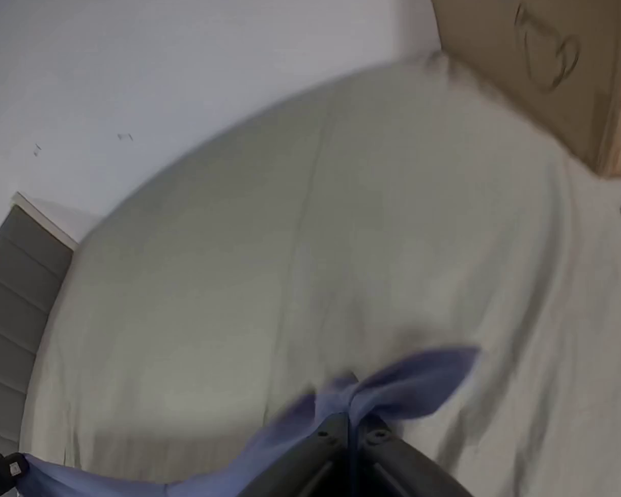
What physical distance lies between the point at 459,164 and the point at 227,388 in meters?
0.366

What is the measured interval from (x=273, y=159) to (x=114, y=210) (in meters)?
0.754

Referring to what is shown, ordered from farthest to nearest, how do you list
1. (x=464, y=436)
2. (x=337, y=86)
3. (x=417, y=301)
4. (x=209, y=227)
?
(x=337, y=86) → (x=209, y=227) → (x=417, y=301) → (x=464, y=436)

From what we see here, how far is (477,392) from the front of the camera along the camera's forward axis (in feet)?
0.550

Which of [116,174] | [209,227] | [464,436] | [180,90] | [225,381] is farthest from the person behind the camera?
[116,174]

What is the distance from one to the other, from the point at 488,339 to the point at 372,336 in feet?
0.320

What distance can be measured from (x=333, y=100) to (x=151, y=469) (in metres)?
0.706

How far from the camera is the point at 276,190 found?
43.7cm

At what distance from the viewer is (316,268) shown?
1.006 ft

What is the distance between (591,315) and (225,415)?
1.142 feet

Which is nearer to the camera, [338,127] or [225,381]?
[225,381]

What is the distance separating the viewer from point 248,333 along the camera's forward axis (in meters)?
0.293

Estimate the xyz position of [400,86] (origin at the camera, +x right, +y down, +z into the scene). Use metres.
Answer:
(0.168, -0.334, 0.516)

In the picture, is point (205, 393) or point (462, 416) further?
point (205, 393)

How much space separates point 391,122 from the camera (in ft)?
1.420

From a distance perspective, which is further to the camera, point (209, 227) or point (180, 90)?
point (180, 90)

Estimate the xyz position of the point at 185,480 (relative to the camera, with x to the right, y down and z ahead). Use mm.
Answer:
(-142, 229, 217)

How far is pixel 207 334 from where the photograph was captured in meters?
0.321

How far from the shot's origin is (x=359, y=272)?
279 mm

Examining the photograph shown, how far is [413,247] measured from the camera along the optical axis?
0.888ft

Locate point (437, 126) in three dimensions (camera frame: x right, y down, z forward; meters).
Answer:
(0.180, -0.189, 0.383)

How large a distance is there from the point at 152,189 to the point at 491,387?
0.902 m

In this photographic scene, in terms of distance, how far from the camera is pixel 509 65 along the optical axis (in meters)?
0.349
